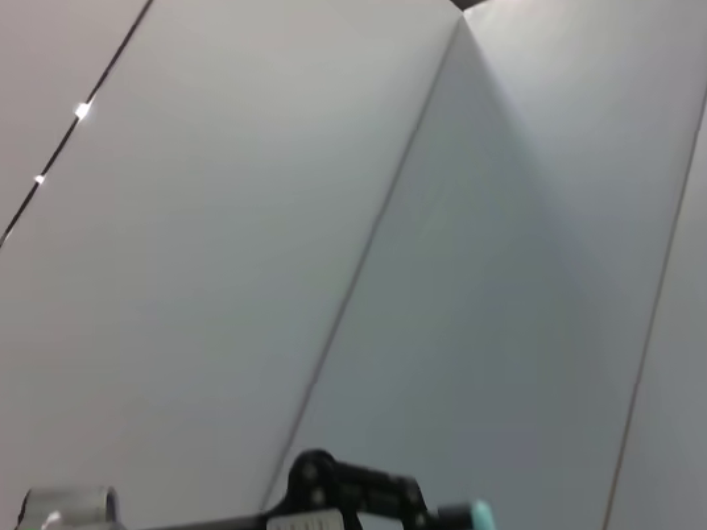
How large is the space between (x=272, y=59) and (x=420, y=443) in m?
0.476

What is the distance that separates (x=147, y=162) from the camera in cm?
83.9

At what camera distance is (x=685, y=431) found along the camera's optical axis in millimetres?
536

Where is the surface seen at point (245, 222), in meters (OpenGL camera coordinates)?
(-0.118, 0.047, -0.884)

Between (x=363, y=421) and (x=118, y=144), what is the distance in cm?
37.5

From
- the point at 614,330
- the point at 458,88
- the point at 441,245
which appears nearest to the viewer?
the point at 614,330

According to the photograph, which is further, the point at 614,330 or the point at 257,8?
the point at 257,8

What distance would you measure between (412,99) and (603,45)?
10.74 inches

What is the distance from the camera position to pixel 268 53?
0.929 meters

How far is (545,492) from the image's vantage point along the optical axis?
592 mm

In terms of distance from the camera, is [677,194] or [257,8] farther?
[257,8]

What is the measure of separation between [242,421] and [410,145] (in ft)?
1.320

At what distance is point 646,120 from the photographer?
71.6 centimetres

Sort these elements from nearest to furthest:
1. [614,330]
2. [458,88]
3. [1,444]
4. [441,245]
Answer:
1. [614,330]
2. [1,444]
3. [441,245]
4. [458,88]

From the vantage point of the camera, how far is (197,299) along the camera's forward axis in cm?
84.4

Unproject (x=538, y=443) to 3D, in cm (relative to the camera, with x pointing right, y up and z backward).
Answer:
(14.5, -14.0, -61.9)

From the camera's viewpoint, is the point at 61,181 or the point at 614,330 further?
the point at 61,181

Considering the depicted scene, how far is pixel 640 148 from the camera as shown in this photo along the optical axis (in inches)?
27.72

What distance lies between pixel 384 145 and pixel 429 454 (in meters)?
0.431

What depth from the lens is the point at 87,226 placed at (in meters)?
0.801

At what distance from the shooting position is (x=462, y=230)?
2.740 feet

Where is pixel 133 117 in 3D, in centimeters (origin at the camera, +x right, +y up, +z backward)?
(-22.6, 15.2, -83.9)

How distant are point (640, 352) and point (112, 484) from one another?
1.648 feet
